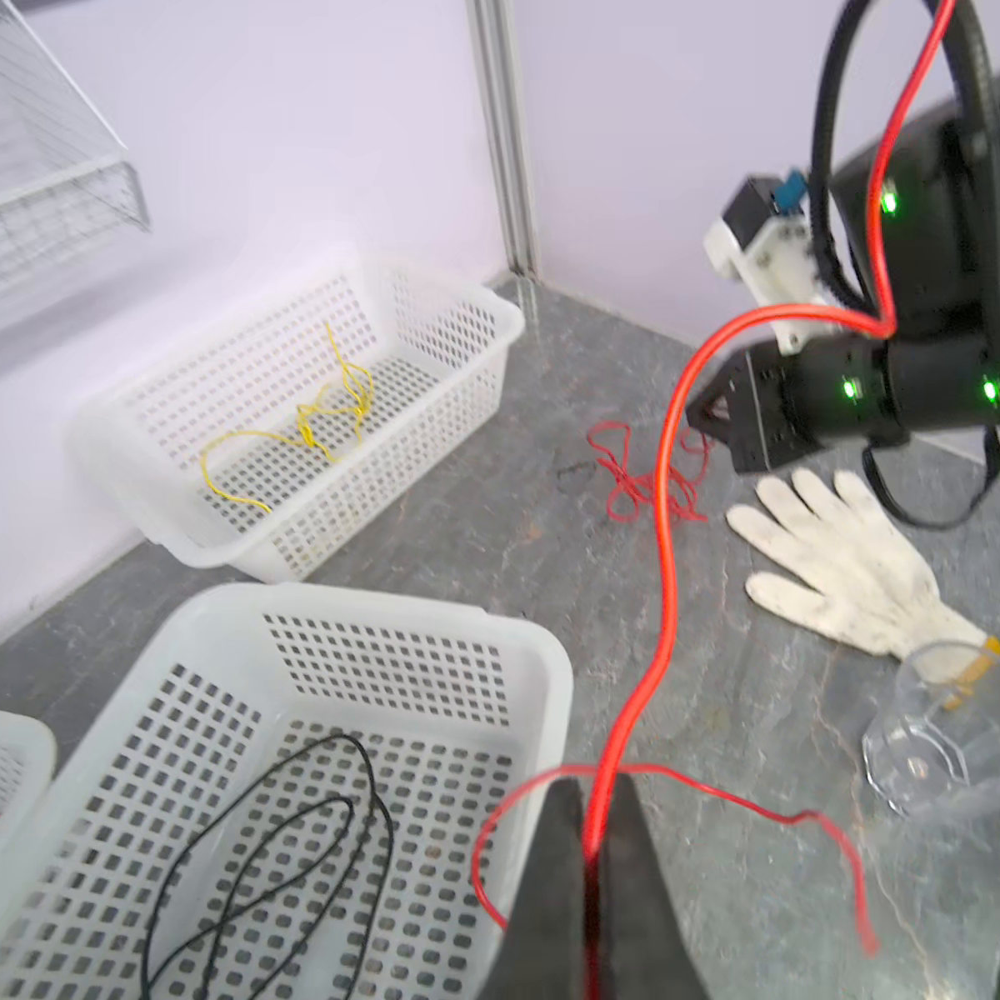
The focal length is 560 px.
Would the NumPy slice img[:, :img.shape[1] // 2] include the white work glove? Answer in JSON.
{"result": "no"}
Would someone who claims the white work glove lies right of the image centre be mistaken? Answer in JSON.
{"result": "no"}
